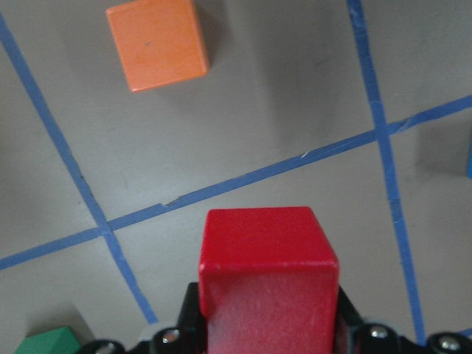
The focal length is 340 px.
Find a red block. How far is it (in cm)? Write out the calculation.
Pixel: (269, 268)
Edge pixels: (199, 280), (338, 280)
Apparent span = 338 − 199 = 139 px
Physical span ≈ 4.8 cm
Distance = focal length × physical span ÷ apparent span = 340 × 4.8 ÷ 139 = 11.7 cm
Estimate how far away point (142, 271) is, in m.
0.312
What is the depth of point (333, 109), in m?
0.269
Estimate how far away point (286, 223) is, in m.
0.145
